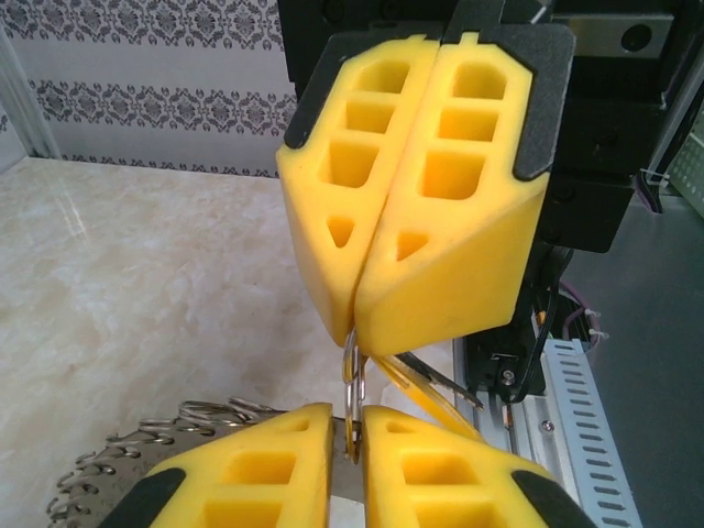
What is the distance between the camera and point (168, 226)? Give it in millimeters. Approx. 584 mm
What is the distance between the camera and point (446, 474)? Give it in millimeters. Approx. 73 mm
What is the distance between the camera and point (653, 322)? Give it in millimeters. Approx. 452 mm
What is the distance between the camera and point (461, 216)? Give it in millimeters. Approx. 70 mm
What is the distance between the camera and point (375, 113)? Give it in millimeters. Approx. 87 mm
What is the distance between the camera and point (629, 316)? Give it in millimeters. Approx. 461 mm
